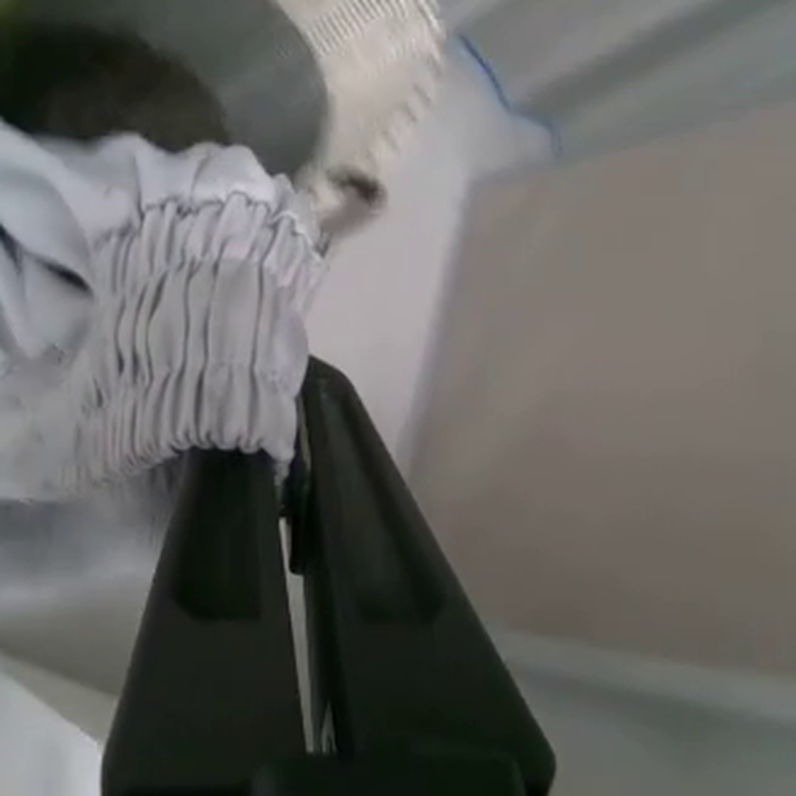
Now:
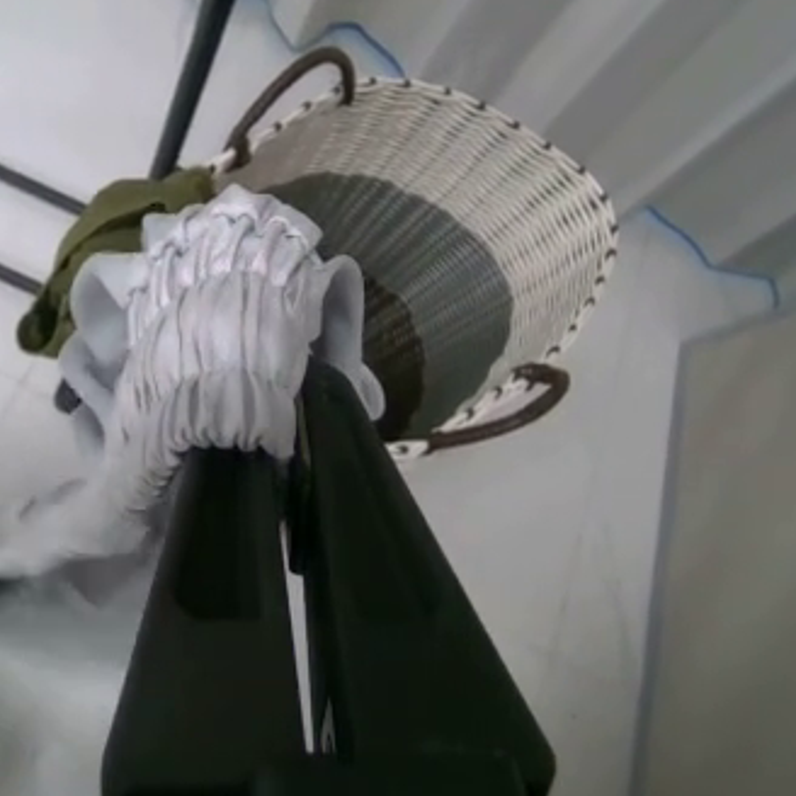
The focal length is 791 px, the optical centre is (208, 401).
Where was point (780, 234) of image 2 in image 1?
[570, 79]
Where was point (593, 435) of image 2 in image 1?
[383, 259]
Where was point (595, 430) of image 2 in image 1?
[385, 255]
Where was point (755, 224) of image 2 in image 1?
[552, 66]
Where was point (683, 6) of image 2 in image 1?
out of view
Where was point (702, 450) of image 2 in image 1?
[474, 280]
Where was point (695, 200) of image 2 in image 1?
[504, 33]
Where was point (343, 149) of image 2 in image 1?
out of view
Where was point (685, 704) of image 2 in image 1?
[430, 504]
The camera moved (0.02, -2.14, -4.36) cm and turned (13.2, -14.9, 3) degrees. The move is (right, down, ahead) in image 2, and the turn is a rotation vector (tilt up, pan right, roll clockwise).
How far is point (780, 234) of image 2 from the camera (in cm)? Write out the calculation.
In image 1: (570, 79)
Lens distortion: too large to triangulate
Depth by eye ≈ 128.1 cm
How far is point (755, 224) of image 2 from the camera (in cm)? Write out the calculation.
In image 1: (552, 66)
Lens distortion: too large to triangulate
Depth by eye ≈ 127.6 cm
